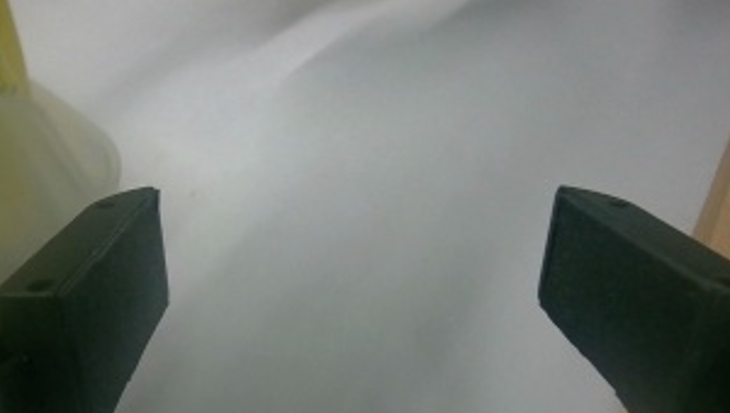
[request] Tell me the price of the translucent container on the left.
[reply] I can't tell its price from the photo.
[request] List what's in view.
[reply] Two dark gripper jaws, a whitish surface, a translucent container, something yellow, a tan edge
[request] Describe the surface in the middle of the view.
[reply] A plain, whitish, softly creased surface
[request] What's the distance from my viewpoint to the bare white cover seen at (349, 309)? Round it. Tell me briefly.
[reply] 17cm.
